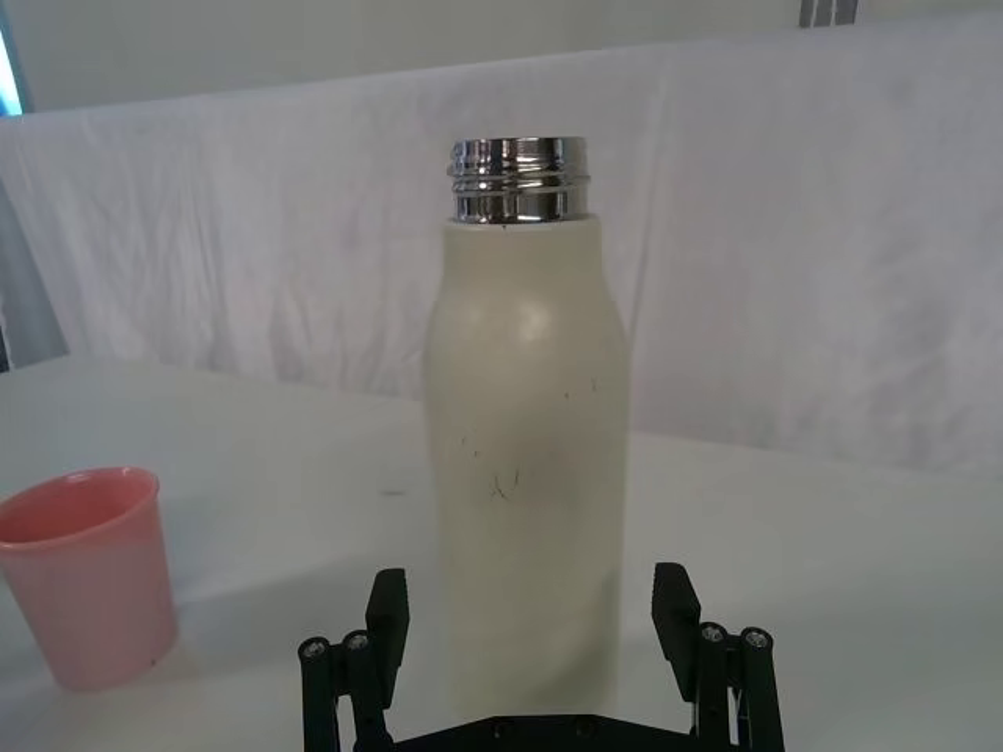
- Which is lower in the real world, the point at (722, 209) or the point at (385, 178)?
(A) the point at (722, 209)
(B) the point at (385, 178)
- (A) the point at (722, 209)
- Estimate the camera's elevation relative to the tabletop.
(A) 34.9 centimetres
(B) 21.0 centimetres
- (B) 21.0 centimetres
